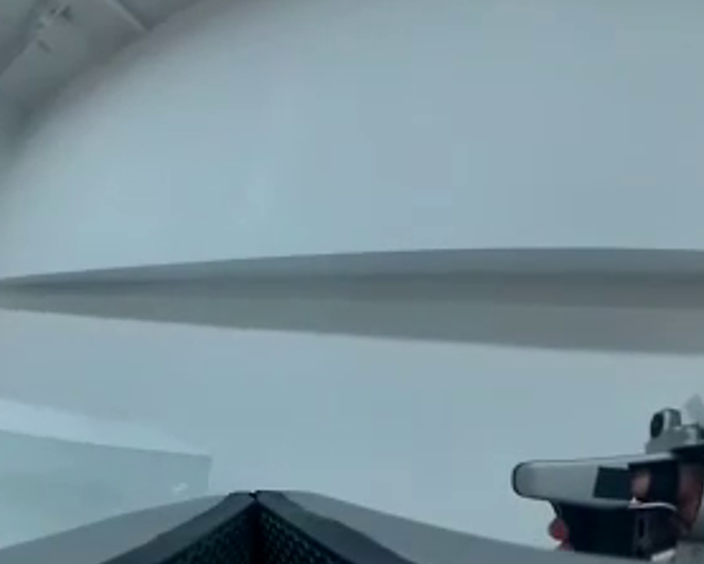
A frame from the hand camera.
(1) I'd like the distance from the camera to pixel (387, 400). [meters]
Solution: Approx. 0.891 m.
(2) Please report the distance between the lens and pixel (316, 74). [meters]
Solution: Approx. 1.125 m.
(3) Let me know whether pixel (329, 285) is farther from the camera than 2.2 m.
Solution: No.
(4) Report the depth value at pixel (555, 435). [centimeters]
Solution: Approx. 75.3 cm.
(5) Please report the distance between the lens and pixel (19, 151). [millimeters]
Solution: Approx. 2101 mm.
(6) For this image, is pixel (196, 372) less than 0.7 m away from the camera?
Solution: No.
